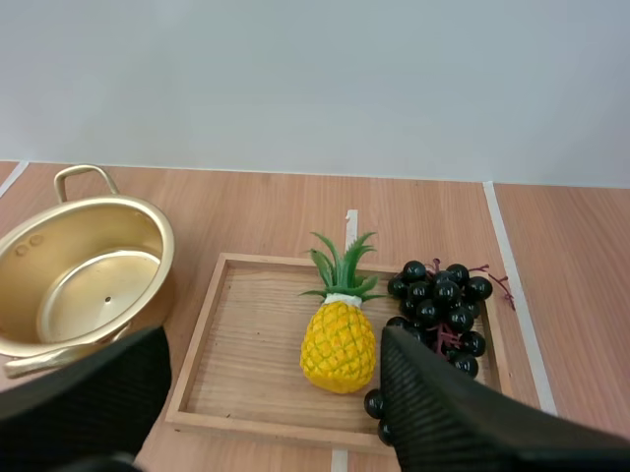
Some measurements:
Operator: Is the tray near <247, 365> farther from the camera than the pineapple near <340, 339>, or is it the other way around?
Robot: tray
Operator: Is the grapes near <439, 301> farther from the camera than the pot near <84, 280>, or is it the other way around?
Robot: pot
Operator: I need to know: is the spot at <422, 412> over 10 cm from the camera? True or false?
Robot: False
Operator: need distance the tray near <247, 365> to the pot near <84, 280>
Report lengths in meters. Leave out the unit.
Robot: 0.199
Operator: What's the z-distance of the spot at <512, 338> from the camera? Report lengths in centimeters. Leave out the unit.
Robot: 34.0
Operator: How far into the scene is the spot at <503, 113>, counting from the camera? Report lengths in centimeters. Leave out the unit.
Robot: 39.3
